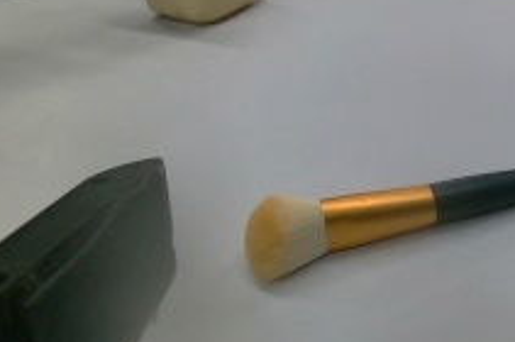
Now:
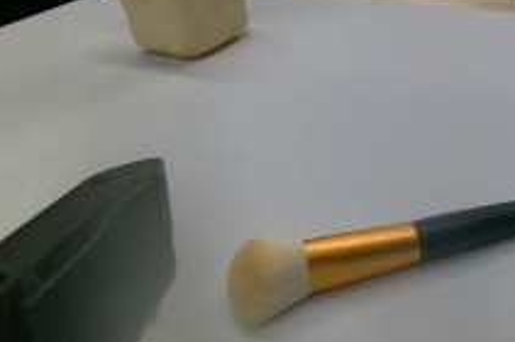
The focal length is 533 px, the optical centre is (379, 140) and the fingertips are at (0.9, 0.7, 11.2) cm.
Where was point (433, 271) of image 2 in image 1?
[449, 234]
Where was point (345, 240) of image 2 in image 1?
[362, 200]
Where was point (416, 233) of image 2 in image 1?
[432, 195]
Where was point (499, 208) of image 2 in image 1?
out of view
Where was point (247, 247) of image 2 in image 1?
[266, 204]
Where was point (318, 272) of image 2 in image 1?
[335, 230]
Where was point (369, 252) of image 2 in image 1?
[386, 213]
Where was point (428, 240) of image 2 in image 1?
[444, 203]
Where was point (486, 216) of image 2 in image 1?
[502, 181]
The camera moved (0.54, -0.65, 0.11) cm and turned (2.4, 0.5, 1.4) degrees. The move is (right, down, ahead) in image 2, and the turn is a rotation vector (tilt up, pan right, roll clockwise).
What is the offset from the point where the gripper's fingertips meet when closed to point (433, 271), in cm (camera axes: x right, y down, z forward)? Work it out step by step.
Match in image 1: (449, 234)
Lens distortion: small
With the camera's turn undone = (449, 234) rotated by (-2.4, -0.5, -1.4) degrees = (447, 255)
Shift in y = 255 - 271 = -16 px
Pixels from centre = 255 - 140 = 115 px
Depth = (focal length × move down - pixels from centre × move ahead) / shift = (533 × (-0.65) - 115 × 0.11) / (-16) = (-346.45 - 12.65) / (-16) = -359.1 / (-16) = 22.4 cm
Right of the camera = (x - centre x) × depth / focal length = (433 - 379) × 22.4 / 533 = 2.3 cm
Down from the camera = (y - centre y) × depth / focal length = (271 - 140) × 22.4 / 533 = 5.5 cm
Offset = (right, down, depth) - fingertips = (2.3, 5.5, 22.4) - (0.9, 0.7, 11.2) = (1.4, 4.8, 11.2) cm
Would the fingertips close on that exact spot? no
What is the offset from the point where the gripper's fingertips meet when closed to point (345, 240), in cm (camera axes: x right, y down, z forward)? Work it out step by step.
Match in image 1: (362, 200)
Lens distortion: small
With the camera's turn undone = (362, 200) rotated by (-2.4, -0.5, -1.4) degrees = (359, 223)
Shift in y = 223 - 240 = -17 px
Pixels from centre = 223 - 140 = 83 px
Depth = (focal length × move down - pixels from centre × move ahead) / shift = (533 × (-0.65) - 83 × 0.11) / (-17) = (-346.45 - 9.13) / (-17) = -355.58 / (-17) = 20.9 cm
Right of the camera = (x - centre x) × depth / focal length = (345 - 379) × 20.9 / 533 = -1.3 cm
Down from the camera = (y - centre y) × depth / focal length = (240 - 140) × 20.9 / 533 = 3.9 cm
Offset = (right, down, depth) - fingertips = (-1.3, 3.9, 20.9) - (0.9, 0.7, 11.2) = (-2.2, 3.2, 9.7) cm
Would the fingertips close on that exact spot? no
